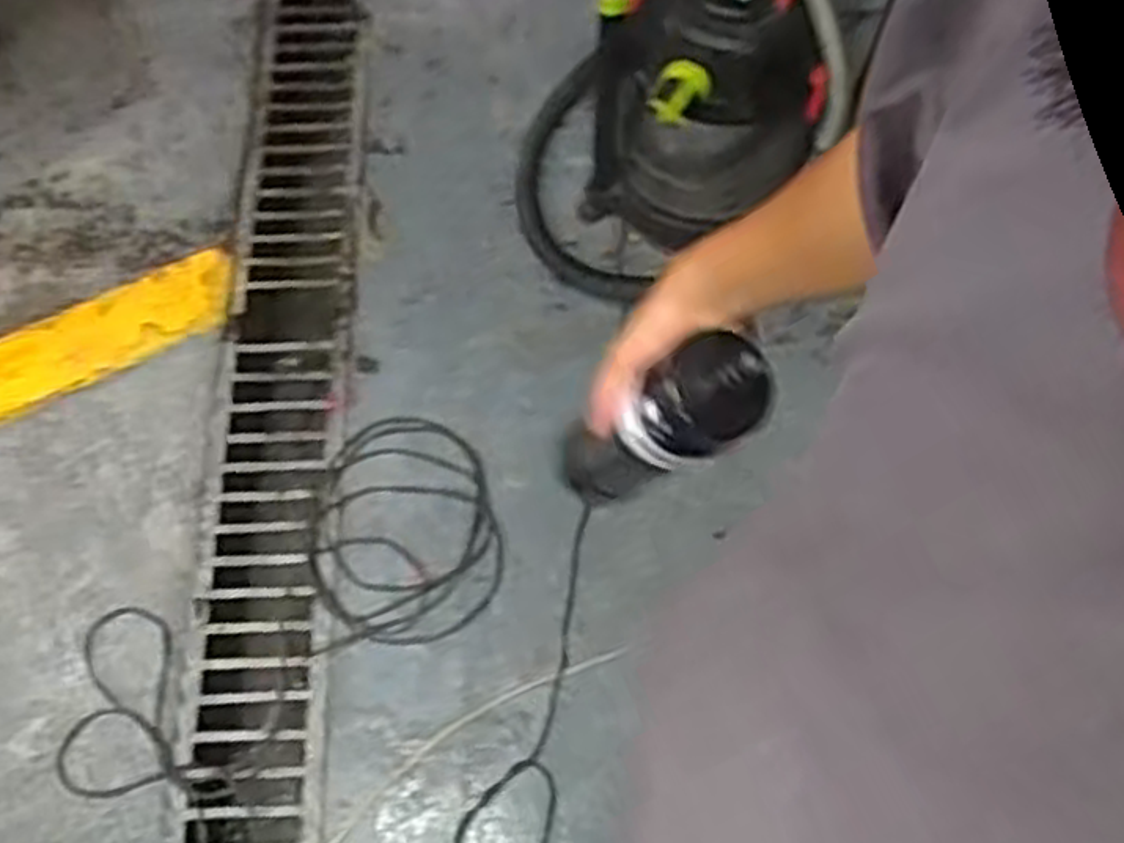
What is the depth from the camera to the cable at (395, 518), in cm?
173.1
